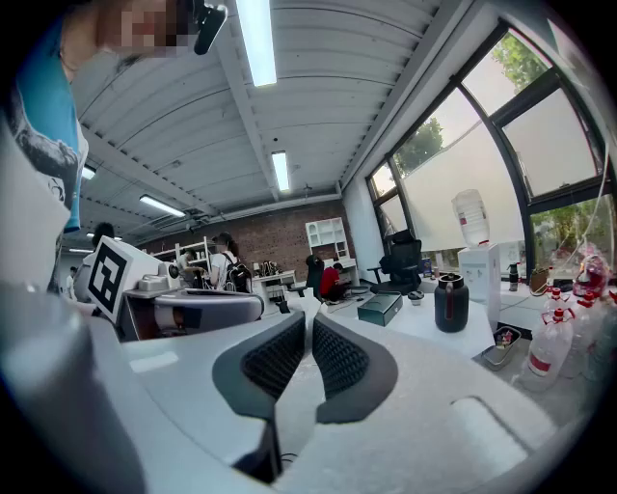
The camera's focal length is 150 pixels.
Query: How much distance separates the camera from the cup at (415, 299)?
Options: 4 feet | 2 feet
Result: 2 feet
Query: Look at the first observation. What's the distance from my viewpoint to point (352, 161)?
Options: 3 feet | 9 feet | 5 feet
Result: 9 feet
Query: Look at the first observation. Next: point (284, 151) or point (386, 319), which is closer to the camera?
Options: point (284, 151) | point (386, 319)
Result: point (386, 319)
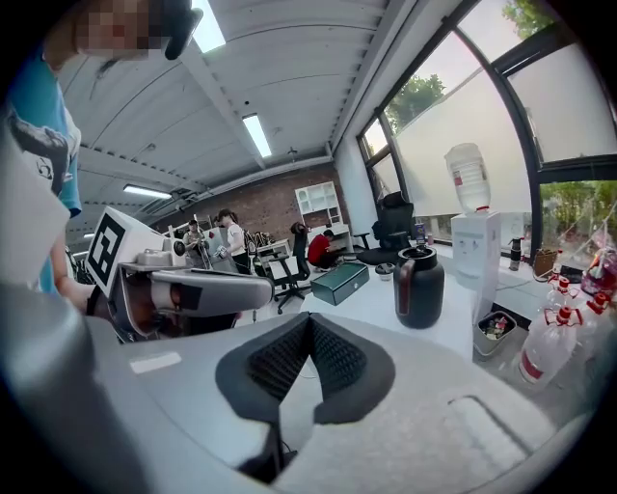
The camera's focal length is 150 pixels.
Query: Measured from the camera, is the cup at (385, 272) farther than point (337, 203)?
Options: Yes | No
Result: No
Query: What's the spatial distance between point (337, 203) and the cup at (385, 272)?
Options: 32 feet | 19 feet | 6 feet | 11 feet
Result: 11 feet
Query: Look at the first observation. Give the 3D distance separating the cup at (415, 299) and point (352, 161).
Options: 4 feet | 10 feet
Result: 10 feet
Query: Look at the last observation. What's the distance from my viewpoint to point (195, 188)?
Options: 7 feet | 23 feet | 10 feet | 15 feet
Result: 10 feet
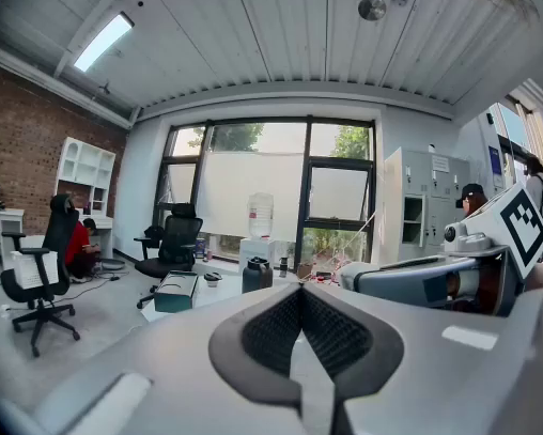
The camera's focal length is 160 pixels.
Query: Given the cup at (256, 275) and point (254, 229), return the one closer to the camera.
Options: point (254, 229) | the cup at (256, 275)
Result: the cup at (256, 275)
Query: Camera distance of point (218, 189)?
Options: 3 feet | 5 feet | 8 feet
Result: 8 feet
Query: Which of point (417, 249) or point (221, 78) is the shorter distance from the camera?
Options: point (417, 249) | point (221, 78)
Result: point (417, 249)
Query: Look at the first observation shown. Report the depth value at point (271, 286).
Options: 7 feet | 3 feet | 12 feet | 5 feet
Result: 12 feet
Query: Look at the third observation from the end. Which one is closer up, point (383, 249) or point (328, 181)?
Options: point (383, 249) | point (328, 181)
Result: point (383, 249)
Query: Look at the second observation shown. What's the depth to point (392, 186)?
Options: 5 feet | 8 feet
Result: 8 feet
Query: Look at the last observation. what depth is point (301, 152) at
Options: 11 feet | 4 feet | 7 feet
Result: 7 feet
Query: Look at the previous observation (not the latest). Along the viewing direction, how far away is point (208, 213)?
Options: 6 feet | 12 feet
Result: 12 feet
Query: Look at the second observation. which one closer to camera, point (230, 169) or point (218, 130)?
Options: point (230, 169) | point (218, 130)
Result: point (218, 130)
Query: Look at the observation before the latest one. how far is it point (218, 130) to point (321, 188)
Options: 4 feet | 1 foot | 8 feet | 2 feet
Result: 8 feet
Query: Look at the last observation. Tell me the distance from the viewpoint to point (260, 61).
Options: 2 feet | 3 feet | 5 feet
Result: 5 feet
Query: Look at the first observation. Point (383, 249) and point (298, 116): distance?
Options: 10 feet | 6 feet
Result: 10 feet
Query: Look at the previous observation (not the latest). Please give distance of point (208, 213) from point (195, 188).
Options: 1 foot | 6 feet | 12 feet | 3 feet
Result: 3 feet
